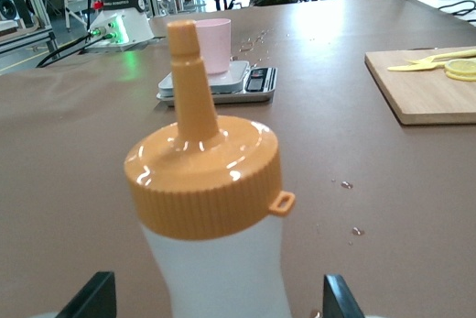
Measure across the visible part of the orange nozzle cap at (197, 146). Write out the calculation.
Physical size ~ 5.3 cm
Opposite edges: (171, 67), (227, 235)
Apparent size = sqrt((227 - 171)**2 + (235 - 67)**2) = 177 px
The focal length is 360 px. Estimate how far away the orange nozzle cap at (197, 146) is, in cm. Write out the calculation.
Distance = focal length * physical size / apparent size = 360 * 5.3 / 177 = 10.8 cm
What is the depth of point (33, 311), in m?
0.260
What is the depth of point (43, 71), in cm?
94.6
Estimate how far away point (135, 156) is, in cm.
11.5
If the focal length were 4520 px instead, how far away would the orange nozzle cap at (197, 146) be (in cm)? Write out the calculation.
Distance = focal length * physical size / apparent size = 4520 * 5.3 / 177 = 135.3 cm
